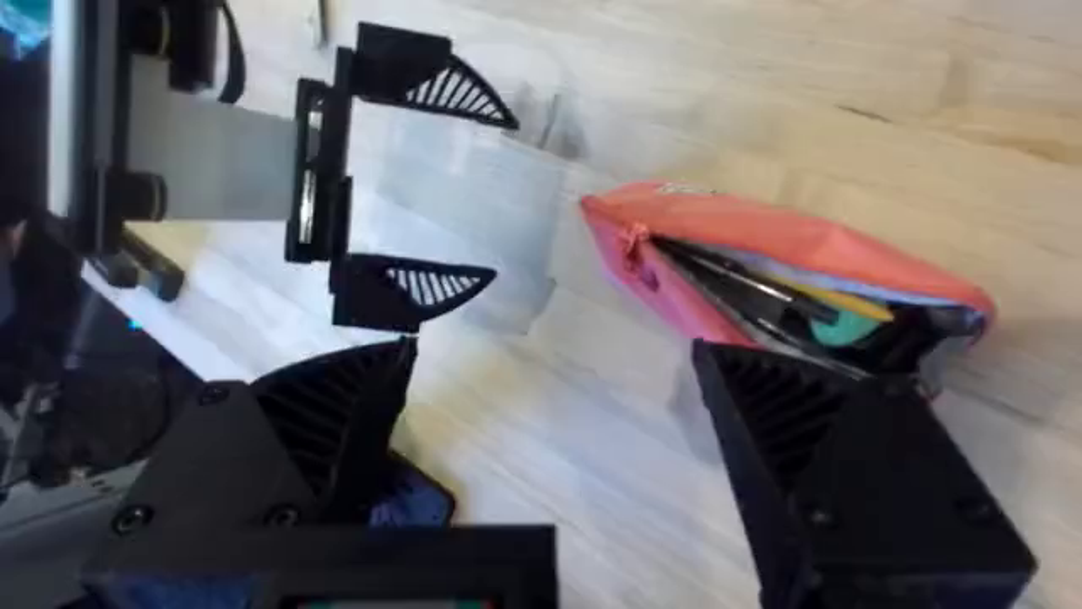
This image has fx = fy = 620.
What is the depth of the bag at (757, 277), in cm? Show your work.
Actual size ≈ 21.4 cm
Edge pixels: (595, 239), (982, 331)
Size in the image = √((982 − 595)² + (331 − 239)²) = 398 px
Distance = focal length × actual size ÷ size in the image = 620 × 21.4 ÷ 398 = 33.3 cm
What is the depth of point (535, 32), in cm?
50.1
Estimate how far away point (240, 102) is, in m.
0.67
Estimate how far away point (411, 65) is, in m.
0.35
